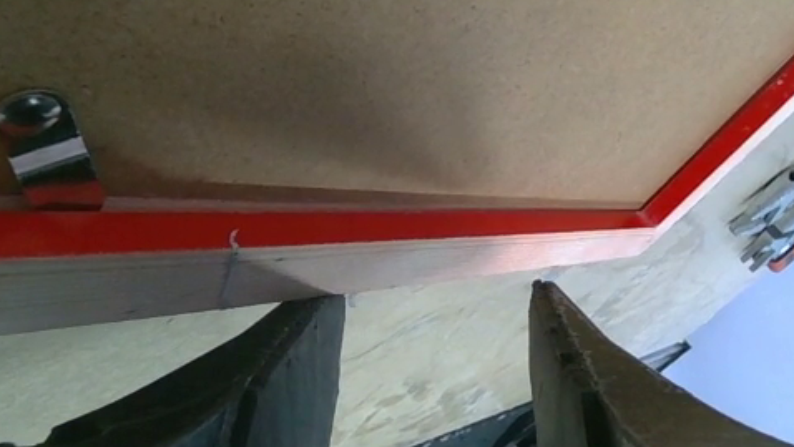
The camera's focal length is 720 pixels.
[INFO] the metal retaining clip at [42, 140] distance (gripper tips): 8.4 cm
